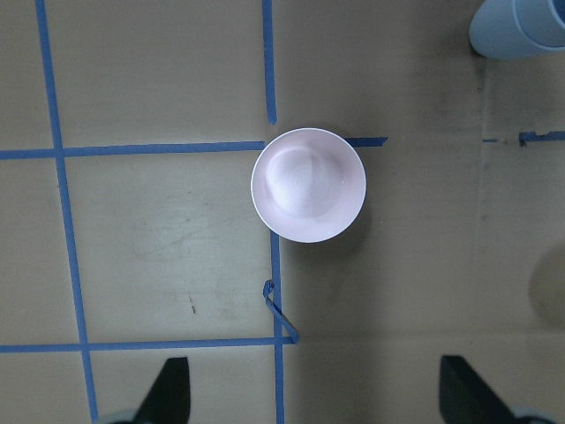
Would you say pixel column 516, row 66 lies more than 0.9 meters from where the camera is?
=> No.
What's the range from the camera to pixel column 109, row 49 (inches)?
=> The depth is 17.3 inches.
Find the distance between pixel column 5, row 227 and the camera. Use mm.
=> About 475 millimeters.
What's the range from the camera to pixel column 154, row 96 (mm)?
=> 449 millimeters from the camera.
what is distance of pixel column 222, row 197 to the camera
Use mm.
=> I'd estimate 471 millimeters.
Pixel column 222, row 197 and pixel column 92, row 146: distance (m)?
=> Close to 0.156 meters.
